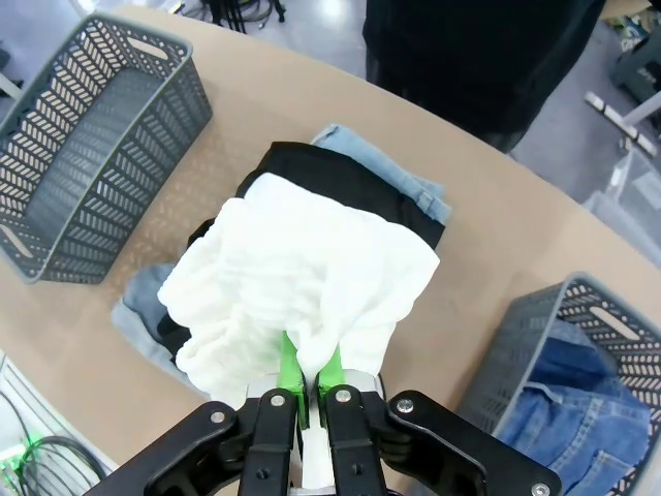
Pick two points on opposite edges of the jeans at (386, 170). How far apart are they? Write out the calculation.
Physical size ~ 16.2 cm
Opposite edges: (323, 131), (450, 210)
Apparent size = sqrt((450 - 323)**2 + (210 - 131)**2) = 150 px
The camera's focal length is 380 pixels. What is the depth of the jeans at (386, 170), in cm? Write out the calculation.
Depth = focal length * physical size / apparent size = 380 * 16.2 / 150 = 41.0 cm
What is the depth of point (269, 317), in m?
0.144
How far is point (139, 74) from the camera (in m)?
0.463
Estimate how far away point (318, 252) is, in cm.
14.5
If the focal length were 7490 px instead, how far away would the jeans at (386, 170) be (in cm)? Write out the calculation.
Depth = focal length * physical size / apparent size = 7490 * 16.2 / 150 = 808.9 cm
